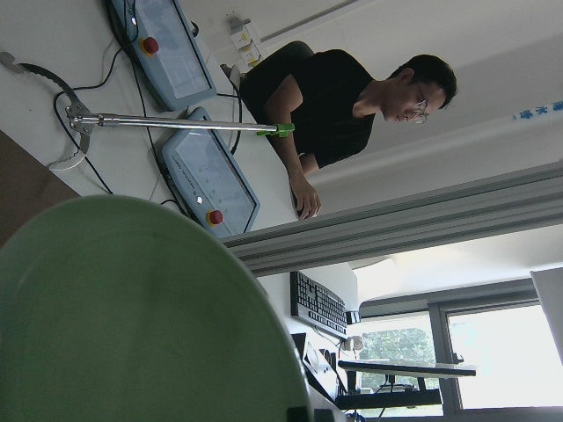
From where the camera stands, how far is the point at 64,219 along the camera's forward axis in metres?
0.20

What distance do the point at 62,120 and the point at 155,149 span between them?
7.68 inches

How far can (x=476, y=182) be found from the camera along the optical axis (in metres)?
0.40

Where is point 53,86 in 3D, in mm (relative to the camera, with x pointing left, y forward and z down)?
(345, 616, -192)

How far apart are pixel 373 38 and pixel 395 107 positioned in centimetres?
100.9

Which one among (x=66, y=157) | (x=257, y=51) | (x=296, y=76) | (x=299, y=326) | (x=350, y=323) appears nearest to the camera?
(x=66, y=157)

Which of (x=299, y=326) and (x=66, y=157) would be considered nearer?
(x=66, y=157)

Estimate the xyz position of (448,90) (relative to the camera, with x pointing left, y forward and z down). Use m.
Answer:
(-0.594, 1.462, -0.438)

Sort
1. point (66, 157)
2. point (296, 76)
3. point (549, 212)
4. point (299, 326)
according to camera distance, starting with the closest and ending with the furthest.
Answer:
point (549, 212) → point (66, 157) → point (299, 326) → point (296, 76)

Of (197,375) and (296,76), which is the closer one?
(197,375)

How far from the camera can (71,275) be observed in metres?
0.21

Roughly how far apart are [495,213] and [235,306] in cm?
30.4

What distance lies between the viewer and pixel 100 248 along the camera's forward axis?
0.21 metres

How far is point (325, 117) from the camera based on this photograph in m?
1.51

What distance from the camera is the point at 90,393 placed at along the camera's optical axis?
198 mm

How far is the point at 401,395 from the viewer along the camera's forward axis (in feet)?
3.89

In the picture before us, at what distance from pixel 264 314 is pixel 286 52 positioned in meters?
1.47

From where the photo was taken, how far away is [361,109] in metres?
1.52

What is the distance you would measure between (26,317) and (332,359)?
116.5 centimetres

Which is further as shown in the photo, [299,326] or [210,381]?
[299,326]

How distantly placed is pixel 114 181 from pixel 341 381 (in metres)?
0.98

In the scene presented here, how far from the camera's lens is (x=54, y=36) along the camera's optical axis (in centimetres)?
64.1

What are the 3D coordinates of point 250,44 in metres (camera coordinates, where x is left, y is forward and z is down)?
(0.184, 2.375, -0.982)
